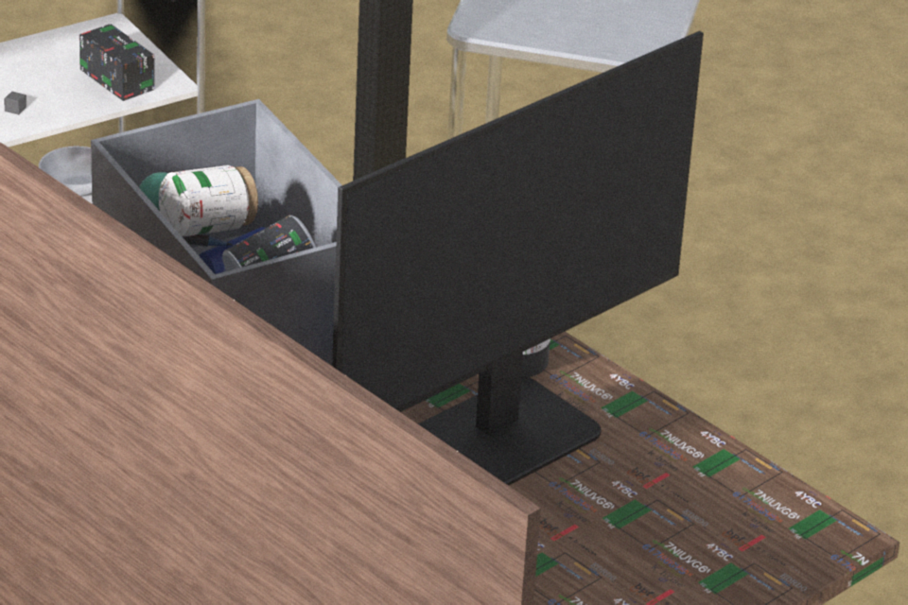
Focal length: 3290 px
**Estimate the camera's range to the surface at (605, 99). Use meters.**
4.21 metres, roughly.

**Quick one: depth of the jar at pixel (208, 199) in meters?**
About 4.44 metres from the camera.

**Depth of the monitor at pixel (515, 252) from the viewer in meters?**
Approximately 4.23 metres.

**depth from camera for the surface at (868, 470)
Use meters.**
5.92 metres or so.

